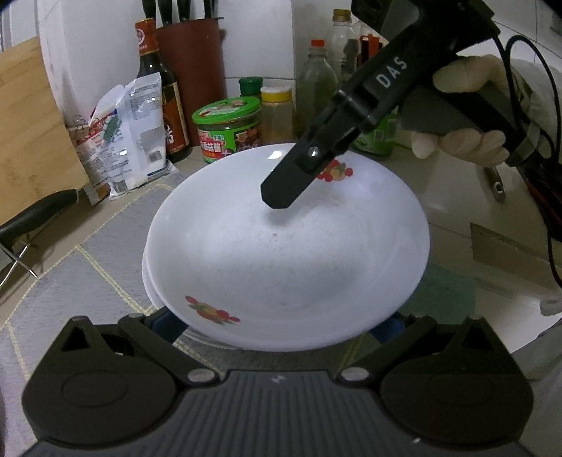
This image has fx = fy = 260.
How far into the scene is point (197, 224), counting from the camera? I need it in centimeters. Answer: 18.5cm
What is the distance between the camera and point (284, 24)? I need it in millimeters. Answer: 311mm
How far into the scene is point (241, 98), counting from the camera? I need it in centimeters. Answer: 36.7cm
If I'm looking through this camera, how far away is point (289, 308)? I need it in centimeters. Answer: 14.7cm
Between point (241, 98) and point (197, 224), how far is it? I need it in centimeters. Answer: 27.7cm
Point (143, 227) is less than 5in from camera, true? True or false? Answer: false
